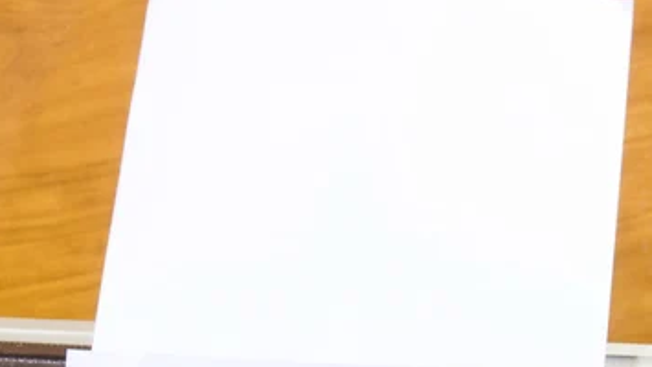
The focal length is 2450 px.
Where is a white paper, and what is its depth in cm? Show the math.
Position in the image: (373, 180)
Endpoints: (116, 202), (619, 158)
Size in pixels = √((619 − 116)² + (202 − 158)²) = 505 px
True size ≈ 21.0 cm
Distance = focal length × true size ÷ size in pixels = 2450 × 21.0 ÷ 505 = 101.9 cm
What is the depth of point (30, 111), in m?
1.122
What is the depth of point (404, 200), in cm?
101.6
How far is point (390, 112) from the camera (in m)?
1.030
